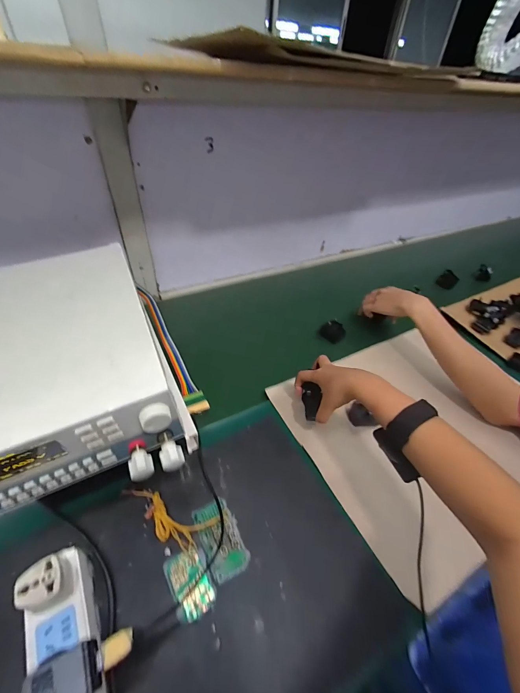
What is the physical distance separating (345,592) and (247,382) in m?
0.534

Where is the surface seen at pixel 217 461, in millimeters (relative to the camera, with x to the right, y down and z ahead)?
(-64, 174, 445)

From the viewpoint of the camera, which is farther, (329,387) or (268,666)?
(329,387)

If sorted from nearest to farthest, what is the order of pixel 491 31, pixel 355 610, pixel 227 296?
pixel 355 610, pixel 227 296, pixel 491 31

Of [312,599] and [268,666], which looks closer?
[268,666]

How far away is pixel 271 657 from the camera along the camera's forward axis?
11.83 inches

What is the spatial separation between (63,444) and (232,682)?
284mm

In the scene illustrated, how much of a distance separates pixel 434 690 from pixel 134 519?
45.4 centimetres

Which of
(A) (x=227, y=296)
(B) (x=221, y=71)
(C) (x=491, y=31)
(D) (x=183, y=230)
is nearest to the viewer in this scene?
(B) (x=221, y=71)

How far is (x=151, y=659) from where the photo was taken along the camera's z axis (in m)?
0.297

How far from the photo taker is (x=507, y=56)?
1.005 metres

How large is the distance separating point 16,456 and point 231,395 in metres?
0.580

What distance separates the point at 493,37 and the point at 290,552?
1675 millimetres

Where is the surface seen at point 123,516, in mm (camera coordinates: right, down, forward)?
(-178, 221, 384)

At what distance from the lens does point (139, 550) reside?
0.363 m

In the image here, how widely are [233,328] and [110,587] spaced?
1.963ft

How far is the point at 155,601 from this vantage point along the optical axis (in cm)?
32.8

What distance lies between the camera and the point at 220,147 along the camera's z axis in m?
0.622

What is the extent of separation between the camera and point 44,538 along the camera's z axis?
35.7 centimetres

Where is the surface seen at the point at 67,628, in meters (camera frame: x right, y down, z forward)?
(-0.187, 0.274, 0.287)

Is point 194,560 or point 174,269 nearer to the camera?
point 194,560

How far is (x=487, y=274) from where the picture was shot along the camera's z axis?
903 mm

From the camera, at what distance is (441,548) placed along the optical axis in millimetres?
367
